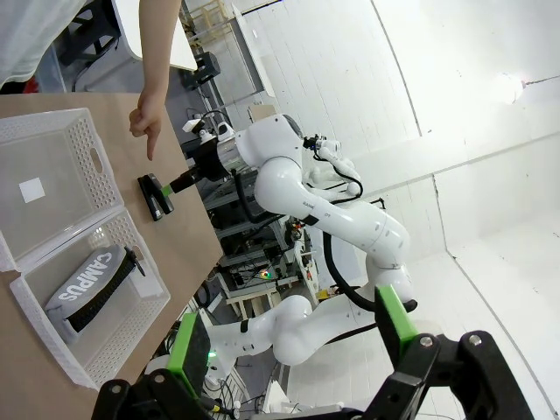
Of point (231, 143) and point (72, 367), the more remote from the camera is point (231, 143).
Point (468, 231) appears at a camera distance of 403.4 cm.
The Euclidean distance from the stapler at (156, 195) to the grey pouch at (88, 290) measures 32.8 cm.
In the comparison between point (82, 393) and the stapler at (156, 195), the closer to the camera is point (82, 393).
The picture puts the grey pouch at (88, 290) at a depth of 44.0 cm.
